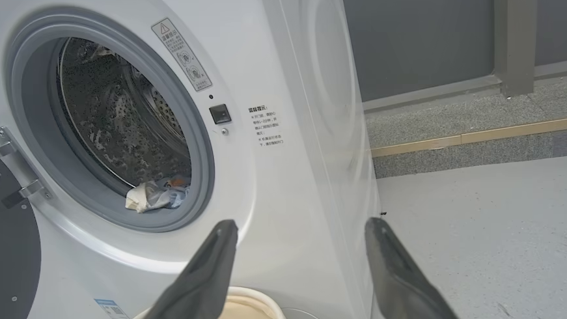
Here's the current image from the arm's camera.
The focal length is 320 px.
Question: camera distance: the surface at [484, 208] less than the surface at [457, 111]?
a) Yes b) No
Answer: a)

Question: depth of the surface at [349, 19]
a) 115 cm b) 201 cm
Answer: a)

Question: Let me know the depth of the surface at [145, 49].
a) 18 cm b) 9 cm c) 4 cm d) 39 cm
Answer: d)

Question: Is it the surface at [89, 74] or the surface at [523, 135] that's closer to the camera?
a) the surface at [523, 135] b) the surface at [89, 74]
Answer: b)

Question: How long would a straight line from the surface at [362, 145] to the surface at [145, 49] be?
a) 46 cm b) 93 cm c) 23 cm
Answer: a)

